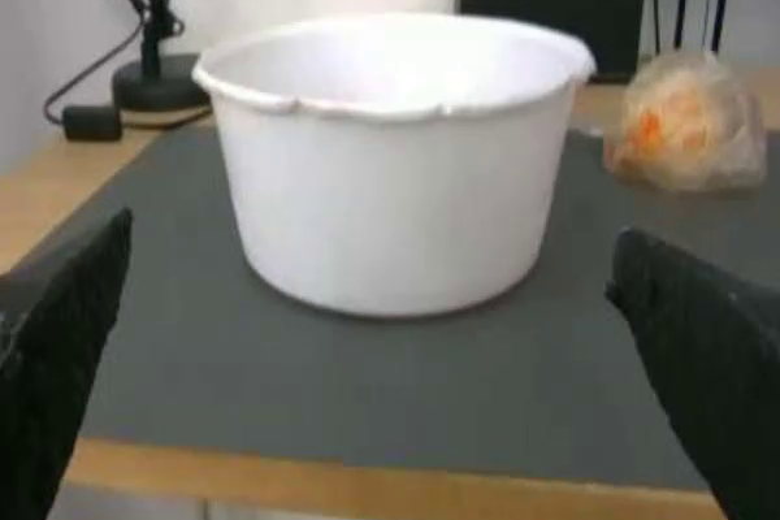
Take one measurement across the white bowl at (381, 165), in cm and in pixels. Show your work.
Actual span ≈ 18.1 cm
Edges: (226, 165), (558, 165)
Span in the image = 558 - 226 = 332 px
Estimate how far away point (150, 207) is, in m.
0.470
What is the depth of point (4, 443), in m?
0.083
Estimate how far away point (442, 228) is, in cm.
31.1
